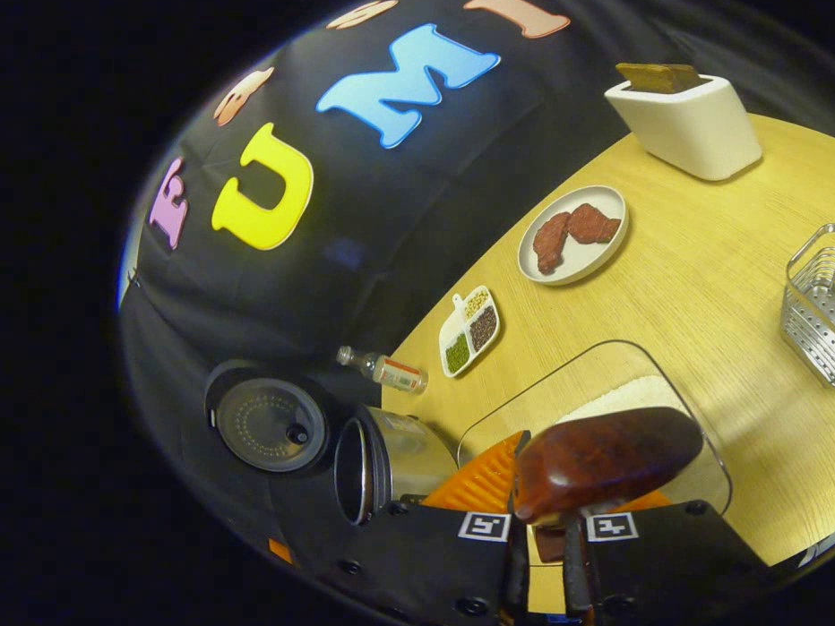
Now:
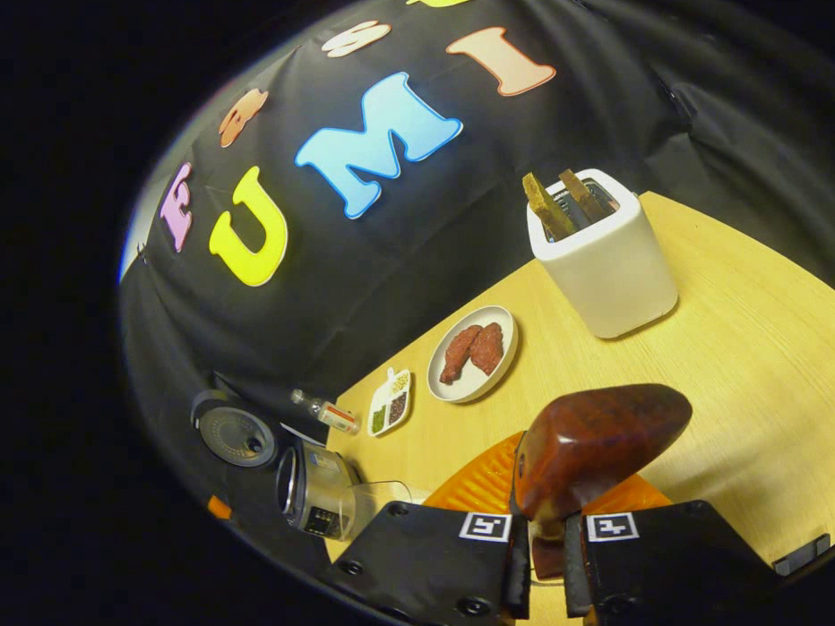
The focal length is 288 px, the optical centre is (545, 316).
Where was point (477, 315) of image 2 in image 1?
[559, 204]
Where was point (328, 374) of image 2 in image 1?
[372, 334]
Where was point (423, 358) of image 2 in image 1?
[497, 269]
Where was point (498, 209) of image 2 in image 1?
[548, 121]
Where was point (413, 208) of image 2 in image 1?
[456, 131]
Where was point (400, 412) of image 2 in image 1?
[489, 330]
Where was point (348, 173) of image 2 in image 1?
[383, 106]
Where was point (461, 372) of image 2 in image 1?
[563, 254]
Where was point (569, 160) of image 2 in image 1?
[598, 84]
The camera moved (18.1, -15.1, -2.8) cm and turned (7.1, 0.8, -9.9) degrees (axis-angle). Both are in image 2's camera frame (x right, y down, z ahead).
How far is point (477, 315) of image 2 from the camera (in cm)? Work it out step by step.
Match in image 1: (559, 204)
Lens distortion: too large to triangulate
Depth: about 54.0 cm
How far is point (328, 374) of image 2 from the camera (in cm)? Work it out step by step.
Match in image 1: (372, 334)
Lens distortion: too large to triangulate
Depth: about 71.7 cm
